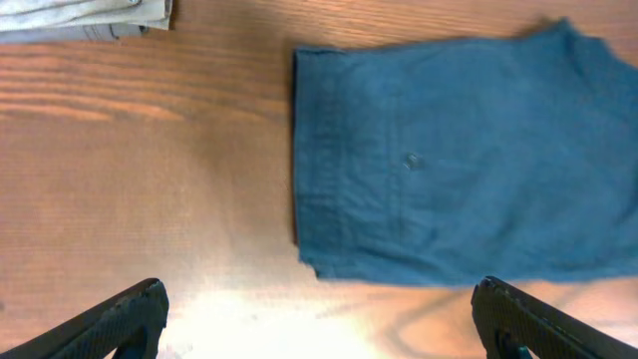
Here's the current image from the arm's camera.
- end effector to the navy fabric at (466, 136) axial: 261 mm.
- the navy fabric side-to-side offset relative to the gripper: 155 mm right.
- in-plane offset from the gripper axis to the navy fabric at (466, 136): 155 mm right, then 37 mm down.
